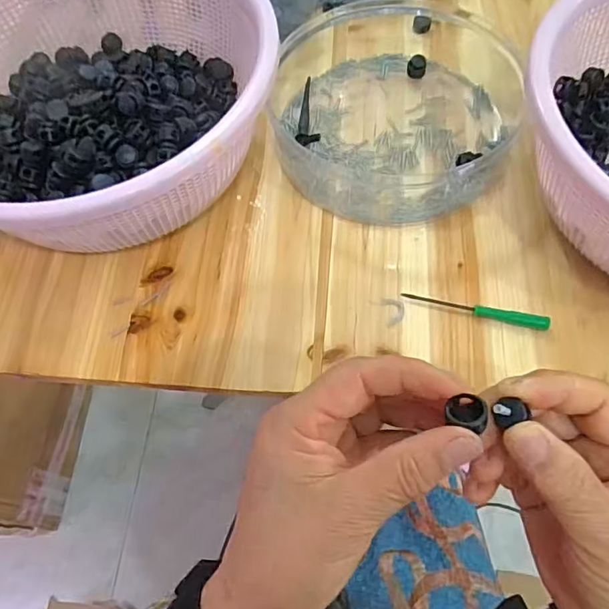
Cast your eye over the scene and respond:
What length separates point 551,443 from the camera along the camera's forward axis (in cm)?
20.5

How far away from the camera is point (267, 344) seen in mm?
361

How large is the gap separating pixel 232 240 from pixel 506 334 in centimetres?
21.2

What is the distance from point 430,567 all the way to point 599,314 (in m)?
0.30

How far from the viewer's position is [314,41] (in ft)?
1.67

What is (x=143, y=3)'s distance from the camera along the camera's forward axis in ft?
1.69

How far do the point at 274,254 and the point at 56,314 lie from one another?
16.7 centimetres

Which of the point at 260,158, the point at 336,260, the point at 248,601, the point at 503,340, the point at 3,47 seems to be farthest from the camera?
the point at 3,47

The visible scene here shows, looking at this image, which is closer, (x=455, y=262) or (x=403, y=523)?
(x=455, y=262)

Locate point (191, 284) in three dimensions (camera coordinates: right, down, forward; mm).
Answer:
(-85, -15, 388)

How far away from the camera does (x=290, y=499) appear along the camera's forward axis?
0.20 meters

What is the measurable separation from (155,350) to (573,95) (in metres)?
0.37

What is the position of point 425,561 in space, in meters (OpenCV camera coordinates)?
(0.119, 0.251, 0.507)

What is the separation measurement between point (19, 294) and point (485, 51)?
1.502 ft

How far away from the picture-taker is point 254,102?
33.0 centimetres

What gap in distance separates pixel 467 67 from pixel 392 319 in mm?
272

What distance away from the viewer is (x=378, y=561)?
505mm

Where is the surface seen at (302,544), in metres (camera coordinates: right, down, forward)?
(-0.001, 0.092, 0.198)

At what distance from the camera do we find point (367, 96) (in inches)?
18.39

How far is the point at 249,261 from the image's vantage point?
393mm

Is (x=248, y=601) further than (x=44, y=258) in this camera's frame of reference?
No

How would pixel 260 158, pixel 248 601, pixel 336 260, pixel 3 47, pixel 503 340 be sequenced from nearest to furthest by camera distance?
pixel 248 601 < pixel 503 340 < pixel 336 260 < pixel 260 158 < pixel 3 47

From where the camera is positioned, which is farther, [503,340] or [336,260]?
[336,260]
